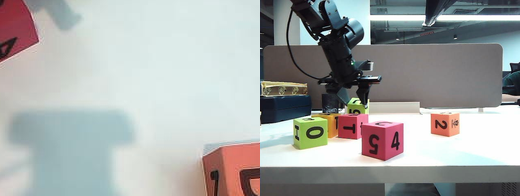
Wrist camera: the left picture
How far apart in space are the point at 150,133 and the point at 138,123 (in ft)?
0.039

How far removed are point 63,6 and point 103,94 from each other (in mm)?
78

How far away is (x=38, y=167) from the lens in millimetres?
328

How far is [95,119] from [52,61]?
0.057 metres

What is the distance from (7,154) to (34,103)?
0.044 metres

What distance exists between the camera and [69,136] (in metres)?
0.336

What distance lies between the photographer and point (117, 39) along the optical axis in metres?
0.359

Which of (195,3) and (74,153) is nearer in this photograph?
(74,153)

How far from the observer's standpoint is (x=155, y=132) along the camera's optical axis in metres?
0.343

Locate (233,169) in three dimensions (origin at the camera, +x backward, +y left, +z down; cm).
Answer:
(-29.0, -6.7, 4.6)

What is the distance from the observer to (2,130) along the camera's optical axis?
33.2 centimetres

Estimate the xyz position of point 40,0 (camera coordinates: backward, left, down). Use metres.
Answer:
(-0.361, 0.071, -0.076)

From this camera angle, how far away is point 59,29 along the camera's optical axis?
356 mm

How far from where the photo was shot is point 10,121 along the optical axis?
1.097ft

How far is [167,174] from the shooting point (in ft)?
1.100

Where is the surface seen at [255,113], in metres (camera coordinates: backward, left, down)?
(-0.354, -0.097, 0.012)

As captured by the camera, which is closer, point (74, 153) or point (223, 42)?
point (74, 153)

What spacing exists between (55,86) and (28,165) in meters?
0.064

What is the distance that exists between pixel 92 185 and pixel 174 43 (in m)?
0.128

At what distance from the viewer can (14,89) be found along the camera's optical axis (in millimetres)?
341
